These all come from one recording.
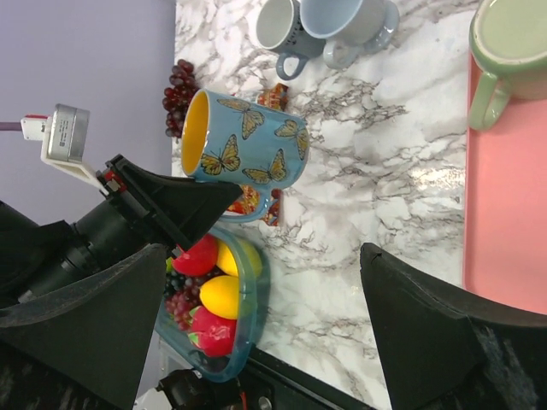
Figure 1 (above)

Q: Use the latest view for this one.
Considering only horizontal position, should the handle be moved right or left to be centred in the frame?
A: Left.
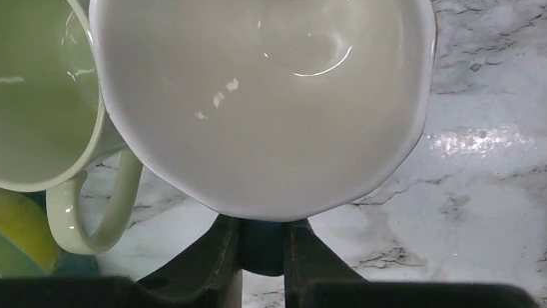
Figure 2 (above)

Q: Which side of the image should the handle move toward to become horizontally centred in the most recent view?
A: Right.
